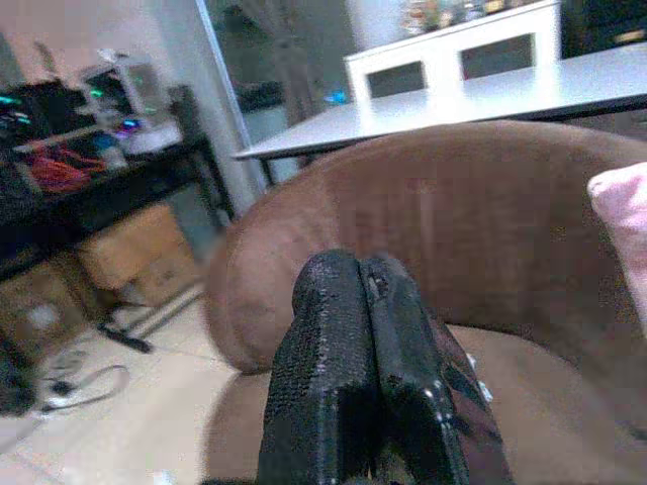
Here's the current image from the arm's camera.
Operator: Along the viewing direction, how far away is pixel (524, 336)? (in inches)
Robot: The camera is 28.6 inches from pixel (524, 336).
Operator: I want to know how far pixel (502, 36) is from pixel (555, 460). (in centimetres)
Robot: Looks like 121.9 centimetres.
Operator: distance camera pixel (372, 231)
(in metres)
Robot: I'd say 0.825 metres.
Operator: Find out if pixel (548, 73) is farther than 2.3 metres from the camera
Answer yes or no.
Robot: no
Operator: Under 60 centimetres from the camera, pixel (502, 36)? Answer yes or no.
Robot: no
